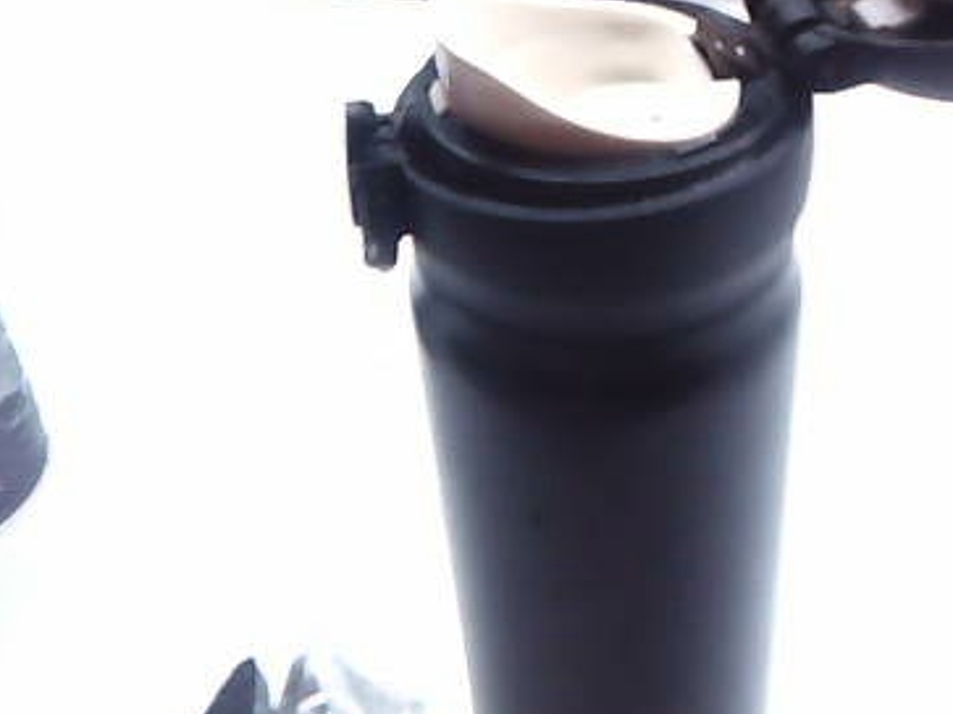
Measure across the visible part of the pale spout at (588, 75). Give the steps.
True size ≈ 4.2 cm
Endpoints: (435, 49), (735, 101)
Size in the image = √((735 − 435)² + (101 − 49)²) = 304 px
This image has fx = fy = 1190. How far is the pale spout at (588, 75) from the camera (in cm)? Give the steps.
Depth = focal length × true size ÷ size in the image = 1190 × 4.2 ÷ 304 = 16.4 cm
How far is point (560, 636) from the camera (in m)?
0.204
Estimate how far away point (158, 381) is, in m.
0.439
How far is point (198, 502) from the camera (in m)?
0.390
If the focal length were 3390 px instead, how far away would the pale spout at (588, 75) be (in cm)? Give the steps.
Depth = focal length × true size ÷ size in the image = 3390 × 4.2 ÷ 304 = 46.8 cm
